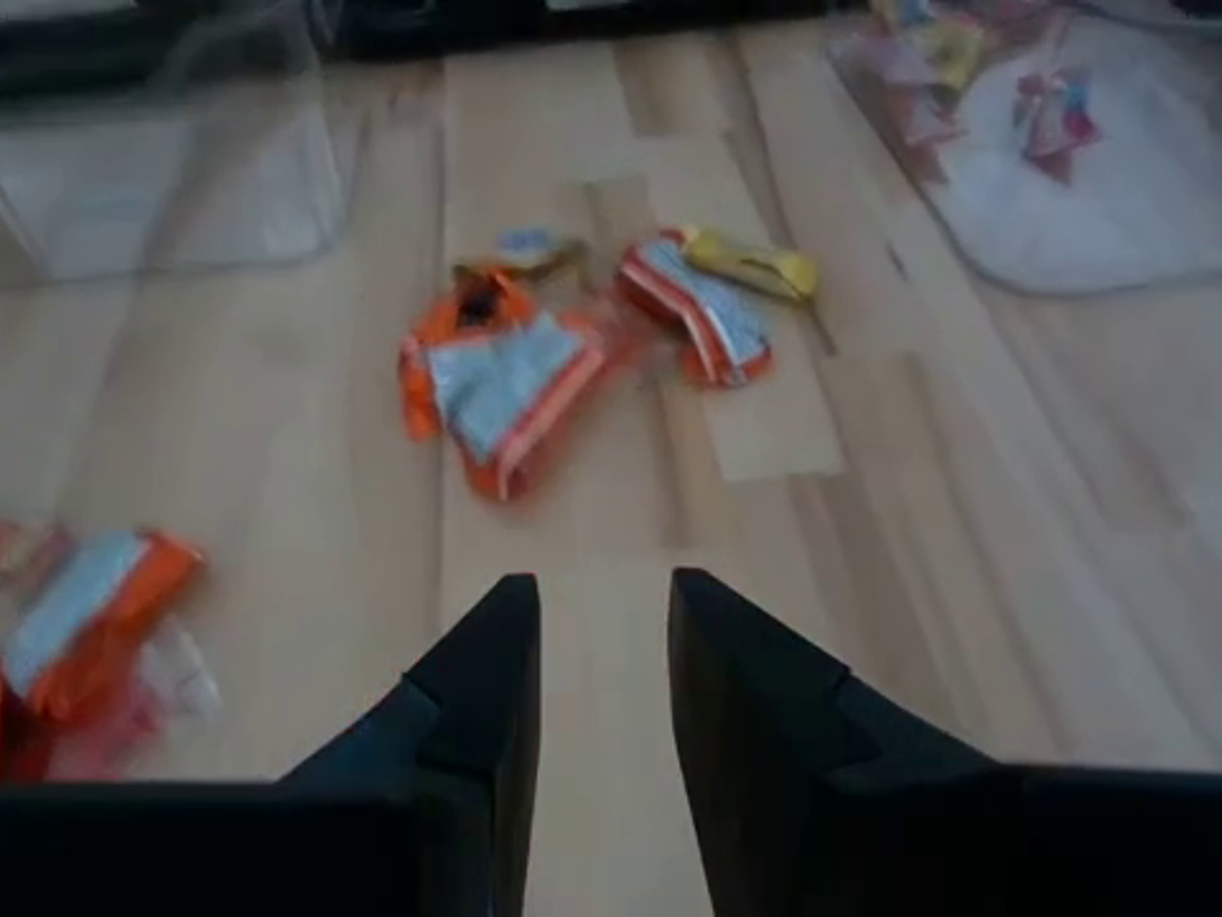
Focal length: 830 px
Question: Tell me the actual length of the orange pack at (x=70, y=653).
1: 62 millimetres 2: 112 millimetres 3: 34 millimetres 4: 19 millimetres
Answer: 1

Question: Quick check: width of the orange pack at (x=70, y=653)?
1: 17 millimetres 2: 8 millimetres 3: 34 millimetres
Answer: 3

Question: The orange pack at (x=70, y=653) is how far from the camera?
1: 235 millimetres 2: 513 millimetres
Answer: 1

